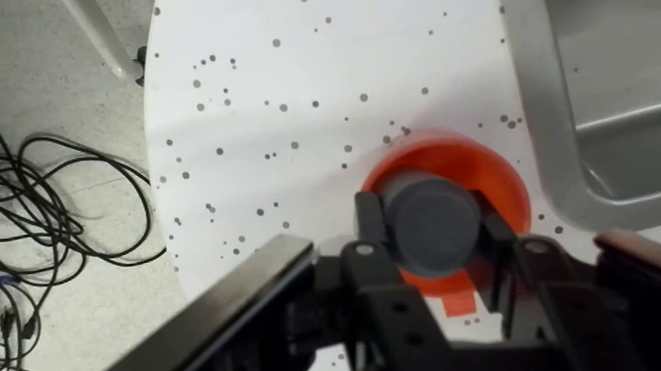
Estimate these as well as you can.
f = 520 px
What's the depth of the orange cup at [501, 188] in this frame (m)?
Answer: Approx. 0.180 metres.
What's the depth of the point at [572, 70] in this frame (m)?
Answer: Approx. 0.237 metres.
What's the depth of the bench at [309, 68] in this frame (m)?
Answer: Approx. 0.198 metres.
What's the depth of the sink at [651, 40] in this frame (m)?
Answer: Approx. 0.230 metres.
What's the depth of the point at [616, 72] in this frame (m)?
Answer: Approx. 0.234 metres.
What's the depth of the point at [630, 162] in this frame (m)?
Answer: Approx. 0.209 metres.
